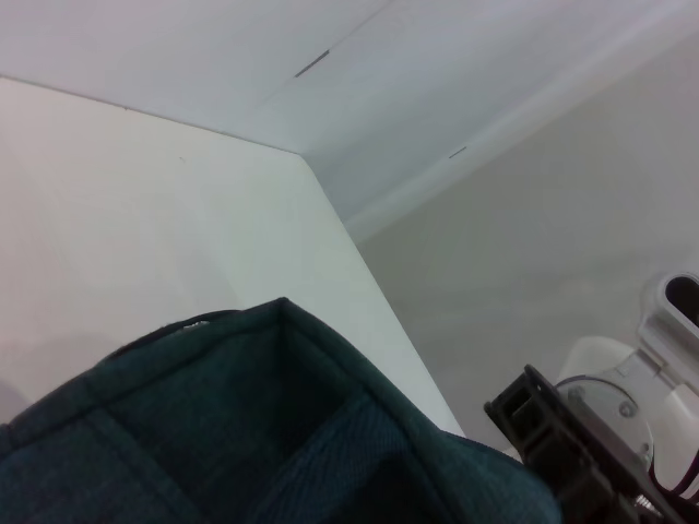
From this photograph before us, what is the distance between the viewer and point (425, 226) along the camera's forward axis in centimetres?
154.3

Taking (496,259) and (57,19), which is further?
(496,259)

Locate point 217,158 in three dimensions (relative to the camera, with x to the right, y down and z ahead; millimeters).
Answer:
(-125, -108, 672)

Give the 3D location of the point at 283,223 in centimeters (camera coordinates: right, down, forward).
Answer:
(-6.5, -4.6, 73.0)

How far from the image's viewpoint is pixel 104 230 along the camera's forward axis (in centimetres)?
46.2

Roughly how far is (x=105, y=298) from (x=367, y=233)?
1135 millimetres

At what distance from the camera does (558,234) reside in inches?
57.84

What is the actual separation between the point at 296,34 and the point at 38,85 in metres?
0.222

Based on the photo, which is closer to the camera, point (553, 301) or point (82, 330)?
point (82, 330)

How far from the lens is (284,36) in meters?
0.586

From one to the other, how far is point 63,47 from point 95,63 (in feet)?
0.115

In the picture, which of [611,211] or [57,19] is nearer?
[57,19]

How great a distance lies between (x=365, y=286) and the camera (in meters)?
0.840

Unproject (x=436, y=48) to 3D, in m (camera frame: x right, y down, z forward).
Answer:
(0.109, -0.252, 0.778)

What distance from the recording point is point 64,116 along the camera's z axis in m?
0.491

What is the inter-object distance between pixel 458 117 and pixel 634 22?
12.03 inches

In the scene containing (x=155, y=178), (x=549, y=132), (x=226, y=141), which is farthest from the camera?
(x=549, y=132)

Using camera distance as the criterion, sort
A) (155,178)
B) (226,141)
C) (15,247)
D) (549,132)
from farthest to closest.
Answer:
(549,132), (226,141), (155,178), (15,247)

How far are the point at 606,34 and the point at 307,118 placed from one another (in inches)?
21.69

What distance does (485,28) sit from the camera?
79.4 cm

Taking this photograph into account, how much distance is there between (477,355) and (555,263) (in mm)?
280

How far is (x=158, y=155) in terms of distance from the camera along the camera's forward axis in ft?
1.888

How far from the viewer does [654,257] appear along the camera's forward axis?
4.694 ft
